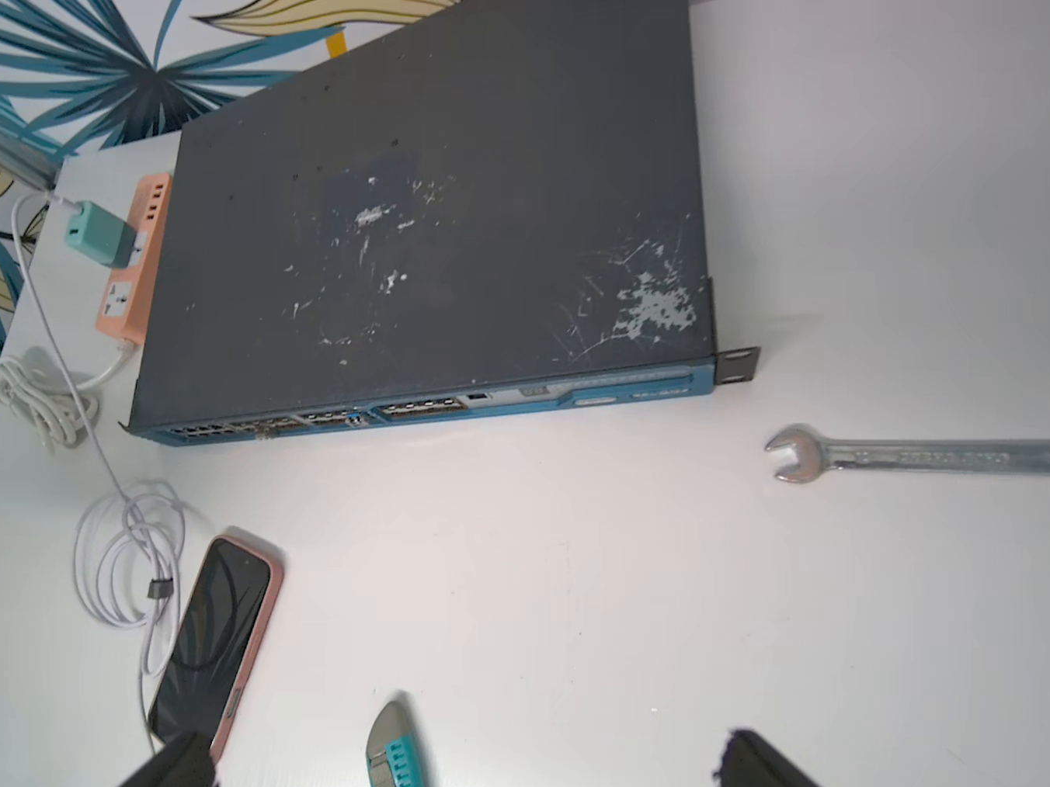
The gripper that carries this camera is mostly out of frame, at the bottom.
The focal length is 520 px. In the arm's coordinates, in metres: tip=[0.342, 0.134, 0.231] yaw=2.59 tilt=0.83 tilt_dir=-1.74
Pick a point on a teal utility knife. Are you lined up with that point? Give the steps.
Teal utility knife: at (395, 778)
Where the gripper would land if lowered straight down: (615, 672)
Offset right in the picture ≈ -0.130 m
Offset up in the picture ≈ -0.059 m
Picture right, in the arm's axes = (cos(yaw), sin(yaw)) = (cos(2.59), sin(2.59)) = (-0.852, 0.524)
Picture up, in the arm's axes = (-sin(yaw), cos(yaw)) = (-0.524, -0.852)
Move = offset right × picture right + offset up × picture up = -0.130 × (-0.852, 0.524) + (-0.059) × (-0.524, -0.852) = (0.142, -0.018) m
New position = tip + move = (0.342, 0.134) + (0.142, -0.018) = (0.484, 0.116) m
Length of the move = √(0.142² + (-0.018)²) = 0.143 m
Lined up (within 0.02 m)? 0.143 ≥ 0.02, so no
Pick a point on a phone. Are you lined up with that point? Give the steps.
Phone: at (224, 618)
Where the gripper would land if lowered straight down: (615, 672)
Offset right in the picture ≈ -0.282 m
Offset up in the picture ≈ 0.025 m
Picture right, in the arm's axes = (cos(yaw), sin(yaw)) = (cos(2.59), sin(2.59)) = (-0.852, 0.524)
Picture up, in the arm's axes = (-sin(yaw), cos(yaw)) = (-0.524, -0.852)
Move = offset right × picture right + offset up × picture up = -0.282 × (-0.852, 0.524) + 0.025 × (-0.524, -0.852) = (0.227, -0.169) m
New position = tip + move = (0.342, 0.134) + (0.227, -0.169) = (0.569, -0.035) m
Length of the move = √(0.227² + (-0.169)²) = 0.283 m
Lined up (within 0.02 m)? 0.283 ≥ 0.02, so no
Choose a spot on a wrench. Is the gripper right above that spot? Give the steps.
Wrench: at (1016, 460)
Where the gripper would land if lowered straight down: (615, 672)
Offset right in the picture ≈ 0.185 m
Offset up in the picture ≈ 0.092 m
Picture right, in the arm's axes = (cos(yaw), sin(yaw)) = (cos(2.59), sin(2.59)) = (-0.852, 0.524)
Picture up, in the arm's axes = (-sin(yaw), cos(yaw)) = (-0.524, -0.852)
Move = offset right × picture right + offset up × picture up = 0.185 × (-0.852, 0.524) + 0.092 × (-0.524, -0.852) = (-0.206, 0.019) m
New position = tip + move = (0.342, 0.134) + (-0.206, 0.019) = (0.136, 0.153) m
Length of the move = √((-0.206)² + 0.019²) = 0.207 m
Lined up (within 0.02 m)? 0.207 ≥ 0.02, so no
